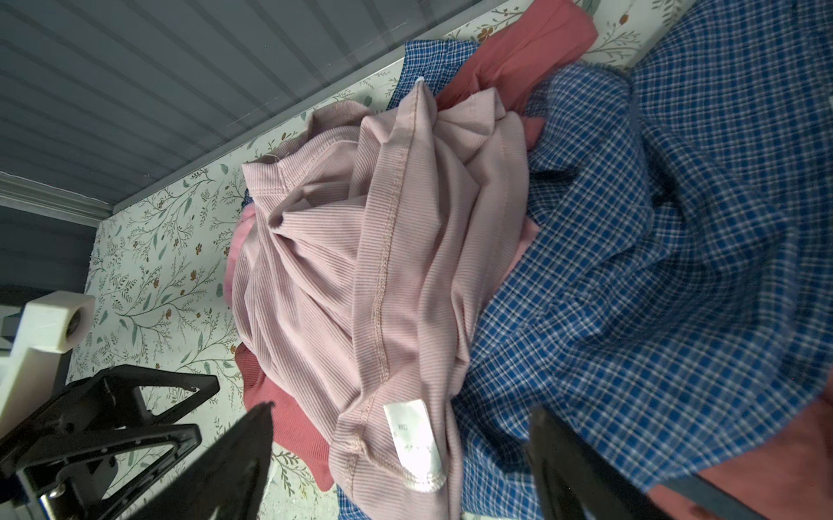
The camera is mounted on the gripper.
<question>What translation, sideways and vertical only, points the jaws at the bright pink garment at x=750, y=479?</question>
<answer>15.1 centimetres right; 5.1 centimetres down</answer>
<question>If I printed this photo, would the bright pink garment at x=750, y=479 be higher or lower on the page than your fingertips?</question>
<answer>lower</answer>
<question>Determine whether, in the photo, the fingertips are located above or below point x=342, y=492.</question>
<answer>above</answer>
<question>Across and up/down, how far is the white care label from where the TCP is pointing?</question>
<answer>0.7 centimetres right; 5.3 centimetres down</answer>
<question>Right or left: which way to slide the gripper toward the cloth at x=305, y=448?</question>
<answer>left</answer>
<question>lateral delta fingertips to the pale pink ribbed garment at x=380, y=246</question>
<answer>1.1 centimetres left</answer>
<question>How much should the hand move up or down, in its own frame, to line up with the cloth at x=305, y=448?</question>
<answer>12.6 centimetres down</answer>
